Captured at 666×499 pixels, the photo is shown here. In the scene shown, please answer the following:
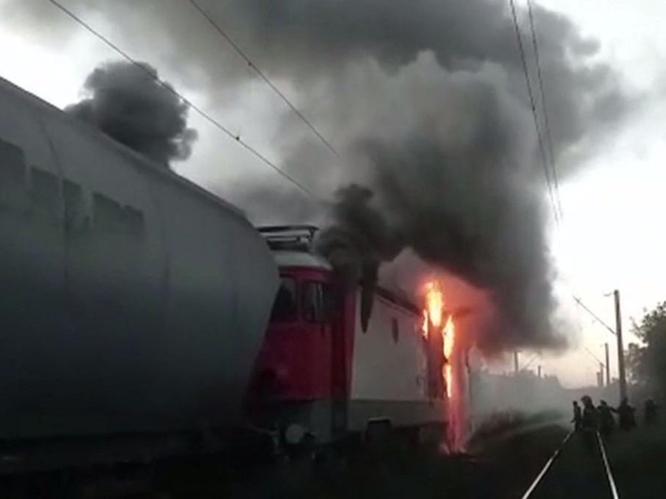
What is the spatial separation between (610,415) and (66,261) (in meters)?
39.2

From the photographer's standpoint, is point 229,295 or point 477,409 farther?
point 477,409

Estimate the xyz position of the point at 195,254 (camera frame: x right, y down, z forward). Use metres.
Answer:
(-1.22, 0.05, 10.65)

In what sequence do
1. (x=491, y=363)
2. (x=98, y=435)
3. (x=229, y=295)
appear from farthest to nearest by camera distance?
(x=491, y=363), (x=229, y=295), (x=98, y=435)

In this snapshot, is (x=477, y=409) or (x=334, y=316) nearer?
(x=334, y=316)

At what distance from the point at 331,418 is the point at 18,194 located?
9.23 metres

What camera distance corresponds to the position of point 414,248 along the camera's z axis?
23951 millimetres

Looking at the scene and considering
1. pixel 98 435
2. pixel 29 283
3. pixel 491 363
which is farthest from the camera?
pixel 491 363

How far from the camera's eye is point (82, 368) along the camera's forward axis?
8.47 meters

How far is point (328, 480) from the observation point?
17.0m

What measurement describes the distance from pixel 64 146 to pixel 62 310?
1213 millimetres

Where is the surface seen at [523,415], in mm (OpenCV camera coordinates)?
(11839, 10299, 74053)

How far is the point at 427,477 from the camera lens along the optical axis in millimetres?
20701

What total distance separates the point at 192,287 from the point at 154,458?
65.5 inches

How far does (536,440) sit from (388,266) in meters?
21.5

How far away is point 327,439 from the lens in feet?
51.9

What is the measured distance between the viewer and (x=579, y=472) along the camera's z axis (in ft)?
81.6

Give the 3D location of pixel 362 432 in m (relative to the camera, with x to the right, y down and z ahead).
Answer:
(0.43, 2.70, 17.61)

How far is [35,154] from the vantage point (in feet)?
25.7

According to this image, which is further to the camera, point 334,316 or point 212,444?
point 334,316

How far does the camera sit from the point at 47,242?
764 centimetres

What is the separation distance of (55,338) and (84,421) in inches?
45.0

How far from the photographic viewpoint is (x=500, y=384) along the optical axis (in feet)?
225
